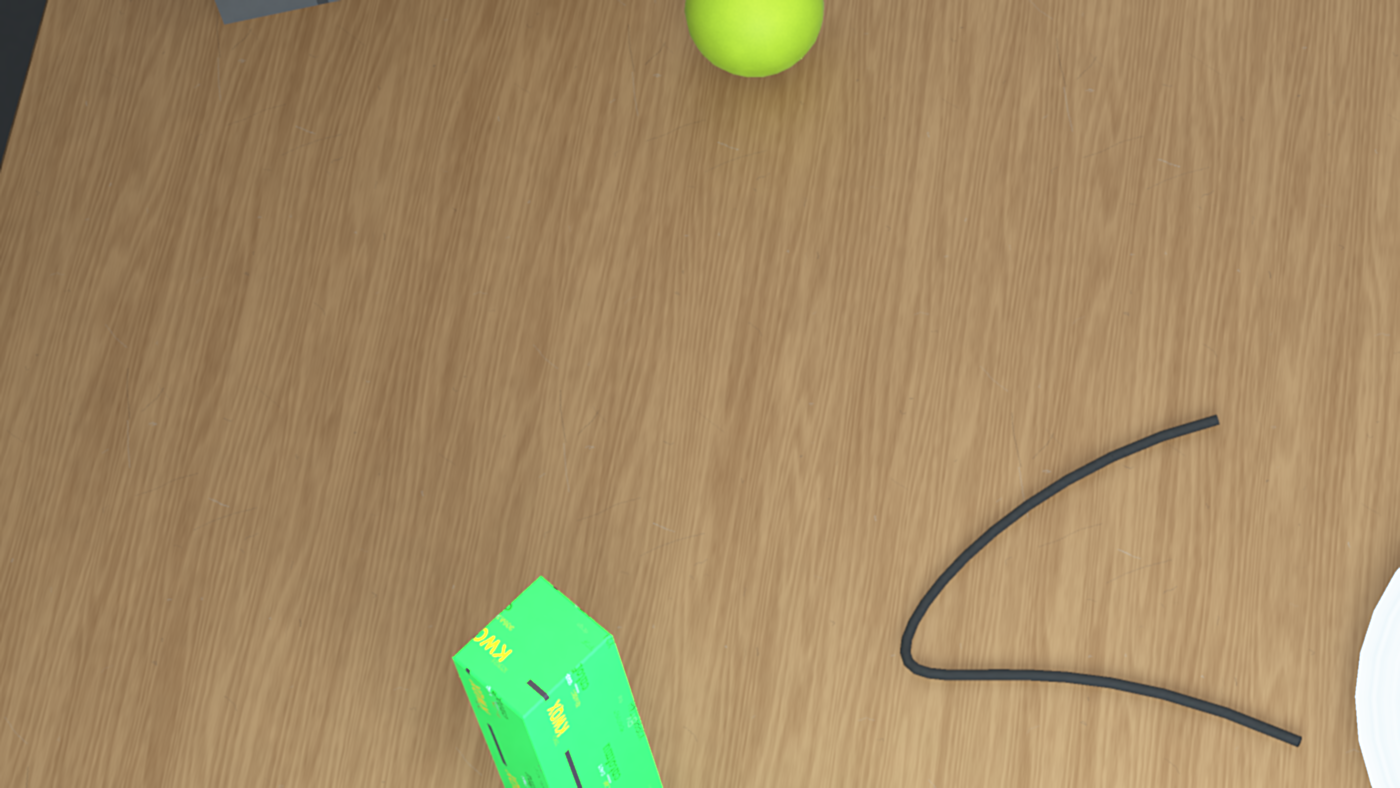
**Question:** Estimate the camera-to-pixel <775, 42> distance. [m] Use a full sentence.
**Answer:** Seen from the camera, pixel <775, 42> lies at a depth of 1.84 metres.

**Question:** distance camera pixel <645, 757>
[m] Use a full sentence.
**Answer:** Pixel <645, 757> sits 1.60 metres from the camera.

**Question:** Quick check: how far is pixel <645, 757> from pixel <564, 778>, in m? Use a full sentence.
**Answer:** As the crow flies, pixel <645, 757> to pixel <564, 778> is 0.05 metres.

